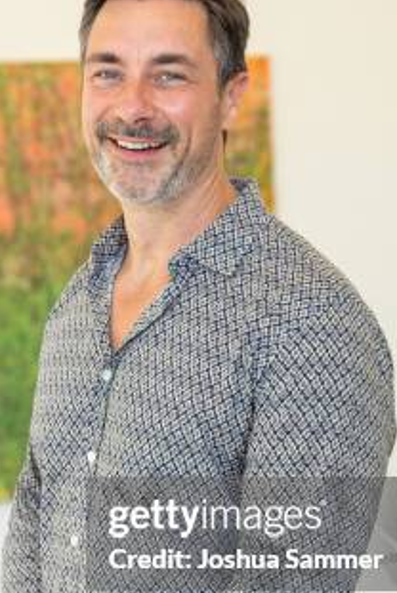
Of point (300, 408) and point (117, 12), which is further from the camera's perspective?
point (117, 12)

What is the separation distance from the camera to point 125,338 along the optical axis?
4.98 feet

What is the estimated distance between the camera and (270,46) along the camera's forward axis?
4268 mm

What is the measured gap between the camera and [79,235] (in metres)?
4.13

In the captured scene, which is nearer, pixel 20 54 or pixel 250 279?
pixel 250 279

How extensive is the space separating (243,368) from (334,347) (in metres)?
0.11

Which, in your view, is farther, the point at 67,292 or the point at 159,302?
the point at 67,292

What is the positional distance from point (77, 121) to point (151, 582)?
2.88 m

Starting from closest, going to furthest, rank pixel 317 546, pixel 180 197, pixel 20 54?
pixel 317 546, pixel 180 197, pixel 20 54

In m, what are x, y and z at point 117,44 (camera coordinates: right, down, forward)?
(-0.10, -0.32, 1.57)

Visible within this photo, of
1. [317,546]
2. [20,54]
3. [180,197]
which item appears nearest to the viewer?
[317,546]

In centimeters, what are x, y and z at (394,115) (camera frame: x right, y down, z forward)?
(68, -63, 434)

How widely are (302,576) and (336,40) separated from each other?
323cm

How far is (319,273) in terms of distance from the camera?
143 cm

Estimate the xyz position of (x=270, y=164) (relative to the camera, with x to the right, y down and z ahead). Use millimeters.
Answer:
(244, -448, 4265)

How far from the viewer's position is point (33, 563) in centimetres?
169

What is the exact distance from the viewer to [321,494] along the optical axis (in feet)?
4.31

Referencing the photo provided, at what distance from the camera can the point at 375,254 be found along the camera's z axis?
4.36m

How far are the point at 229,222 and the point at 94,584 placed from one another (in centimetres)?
47

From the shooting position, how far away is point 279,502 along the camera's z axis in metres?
1.31

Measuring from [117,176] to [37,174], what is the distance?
2.59 metres

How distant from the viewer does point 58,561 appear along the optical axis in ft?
5.11

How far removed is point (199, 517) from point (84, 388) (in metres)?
0.26
